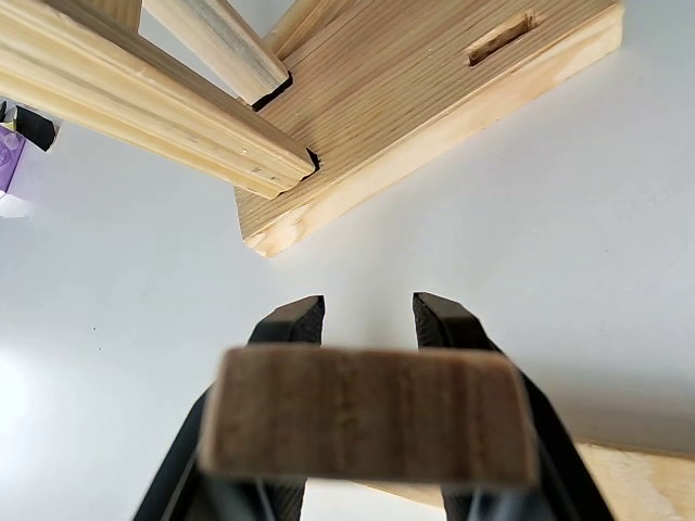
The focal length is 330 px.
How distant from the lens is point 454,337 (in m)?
0.071

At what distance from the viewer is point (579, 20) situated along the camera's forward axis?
0.158 meters

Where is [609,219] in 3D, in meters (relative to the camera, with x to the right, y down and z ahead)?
(0.118, -0.029, 0.155)

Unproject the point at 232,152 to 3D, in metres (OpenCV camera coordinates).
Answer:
(-0.062, -0.064, 0.164)

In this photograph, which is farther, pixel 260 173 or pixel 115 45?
pixel 260 173

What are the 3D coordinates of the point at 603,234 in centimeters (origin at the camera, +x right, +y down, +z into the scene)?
(11.5, -2.2, 15.5)

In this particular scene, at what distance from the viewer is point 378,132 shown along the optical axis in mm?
197

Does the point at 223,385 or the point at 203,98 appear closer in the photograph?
the point at 223,385

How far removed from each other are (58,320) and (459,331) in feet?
1.537

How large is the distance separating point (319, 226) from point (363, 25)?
0.483ft

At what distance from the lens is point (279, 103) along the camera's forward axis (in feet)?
0.835

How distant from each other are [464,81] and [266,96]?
0.490 feet

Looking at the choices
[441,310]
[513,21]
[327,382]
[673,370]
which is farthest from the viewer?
[513,21]

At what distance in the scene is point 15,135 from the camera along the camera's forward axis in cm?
56.0

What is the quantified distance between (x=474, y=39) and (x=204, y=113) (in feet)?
0.491

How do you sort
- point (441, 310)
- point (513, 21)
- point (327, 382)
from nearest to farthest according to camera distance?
point (327, 382), point (441, 310), point (513, 21)

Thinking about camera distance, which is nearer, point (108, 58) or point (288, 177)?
point (108, 58)

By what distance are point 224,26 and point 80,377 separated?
33.5 centimetres

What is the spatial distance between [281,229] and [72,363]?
0.289m

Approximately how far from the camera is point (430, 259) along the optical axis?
7.37 inches

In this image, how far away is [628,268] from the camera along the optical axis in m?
0.147

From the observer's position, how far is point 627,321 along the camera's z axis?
0.463 ft

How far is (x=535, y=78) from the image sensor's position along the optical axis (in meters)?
0.173
